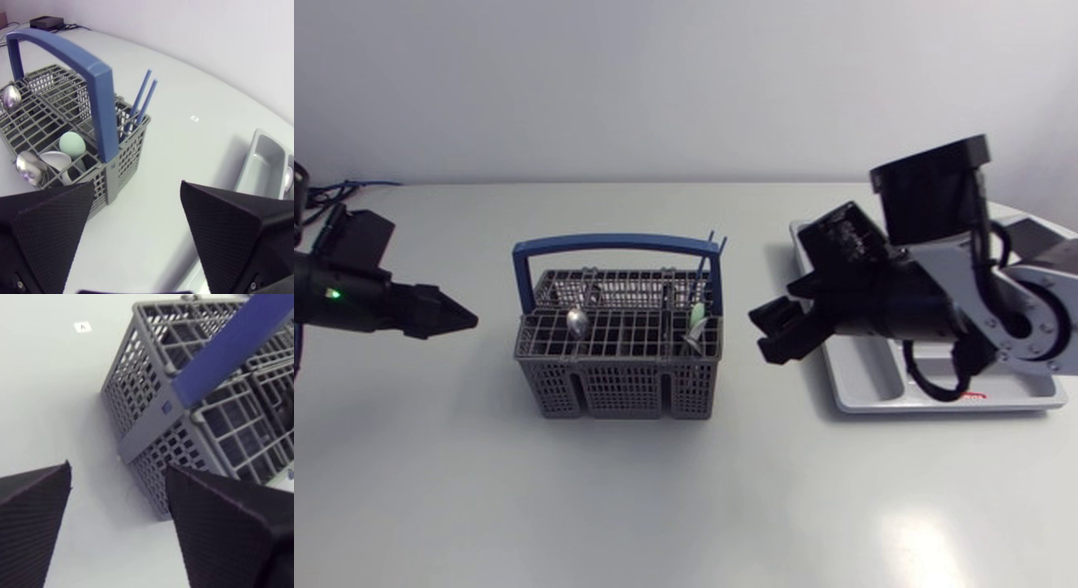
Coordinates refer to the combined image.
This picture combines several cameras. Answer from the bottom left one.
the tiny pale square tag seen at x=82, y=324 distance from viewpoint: 30.1 centimeters
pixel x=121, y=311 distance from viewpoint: 33.1 centimeters
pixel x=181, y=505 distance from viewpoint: 9.8 centimeters
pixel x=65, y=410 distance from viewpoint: 25.7 centimeters
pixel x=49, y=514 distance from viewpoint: 9.2 centimeters
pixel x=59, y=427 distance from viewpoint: 24.9 centimeters
